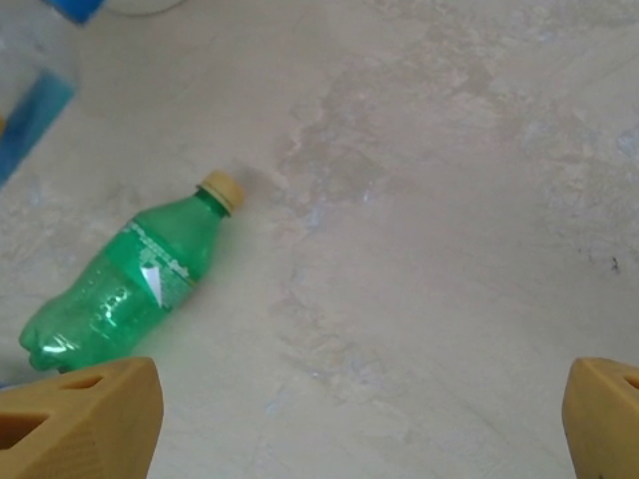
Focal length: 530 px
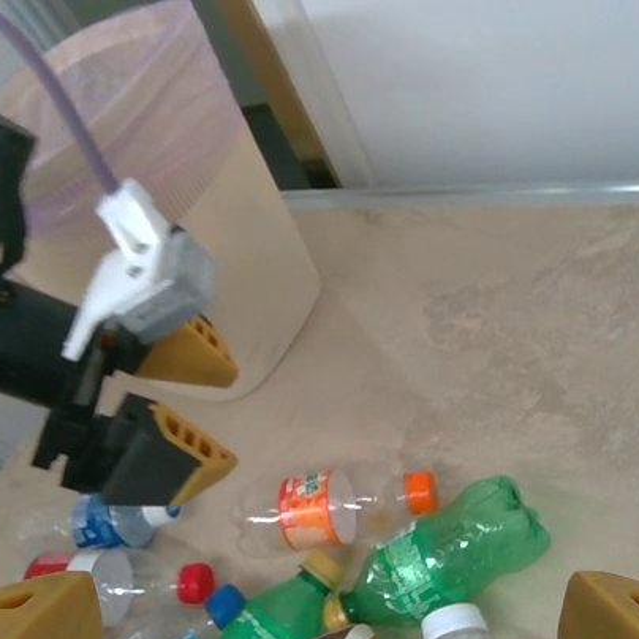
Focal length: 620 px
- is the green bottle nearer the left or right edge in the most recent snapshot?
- right
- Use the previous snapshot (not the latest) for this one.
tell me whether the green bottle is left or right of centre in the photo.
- left
